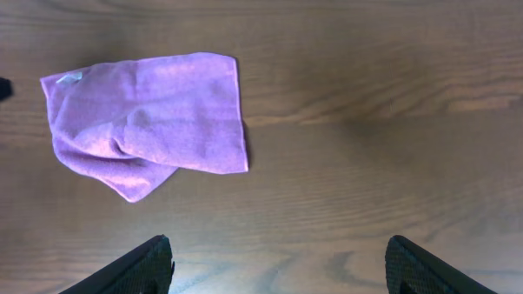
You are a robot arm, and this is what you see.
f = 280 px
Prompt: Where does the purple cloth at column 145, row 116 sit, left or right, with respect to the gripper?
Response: left

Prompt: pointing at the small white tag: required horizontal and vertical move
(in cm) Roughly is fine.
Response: left: 29cm, then up: 1cm

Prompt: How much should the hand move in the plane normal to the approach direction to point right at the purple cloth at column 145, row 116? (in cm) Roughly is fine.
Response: left: 17cm, then down: 4cm

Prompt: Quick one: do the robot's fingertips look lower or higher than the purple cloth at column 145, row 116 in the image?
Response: lower

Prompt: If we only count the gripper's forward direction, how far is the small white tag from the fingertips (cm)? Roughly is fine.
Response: about 34cm

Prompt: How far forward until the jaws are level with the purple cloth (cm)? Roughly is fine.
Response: about 28cm

